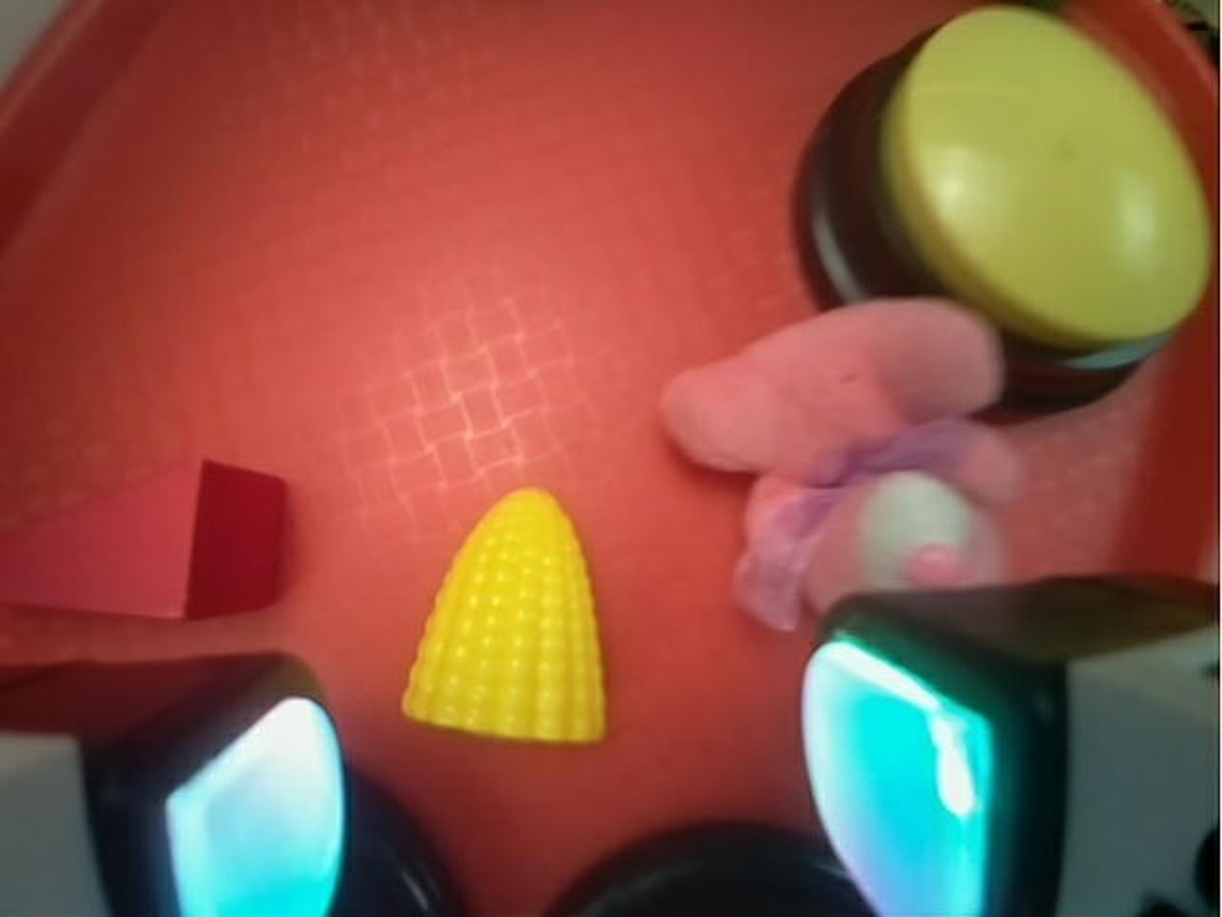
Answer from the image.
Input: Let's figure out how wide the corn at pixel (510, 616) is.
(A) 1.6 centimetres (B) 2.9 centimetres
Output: B
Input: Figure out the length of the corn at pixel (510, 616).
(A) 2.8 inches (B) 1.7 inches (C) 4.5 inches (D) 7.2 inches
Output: B
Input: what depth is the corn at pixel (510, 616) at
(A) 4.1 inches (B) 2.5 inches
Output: A
